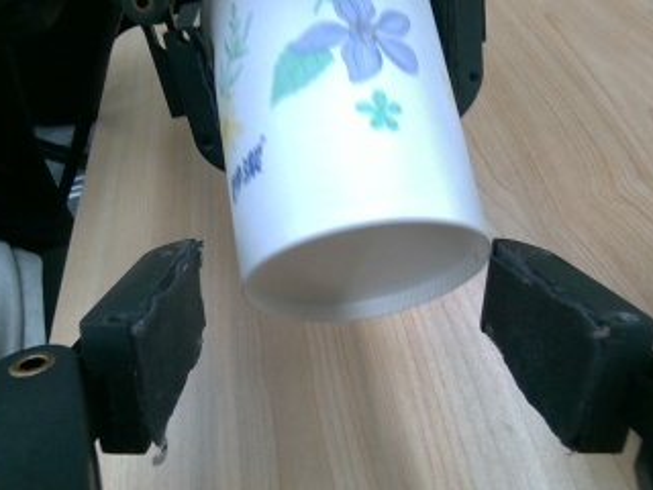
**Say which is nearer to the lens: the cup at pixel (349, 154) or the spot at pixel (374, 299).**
Going with the cup at pixel (349, 154).

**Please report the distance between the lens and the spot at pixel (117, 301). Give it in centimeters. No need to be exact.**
It's 7 cm away.

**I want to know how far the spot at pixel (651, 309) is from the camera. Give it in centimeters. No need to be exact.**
Approximately 19 cm.

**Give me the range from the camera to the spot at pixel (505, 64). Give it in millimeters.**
Maybe 298 mm.

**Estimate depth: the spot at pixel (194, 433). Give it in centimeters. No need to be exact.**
Approximately 19 cm.

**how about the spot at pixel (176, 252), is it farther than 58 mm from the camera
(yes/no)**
Yes.

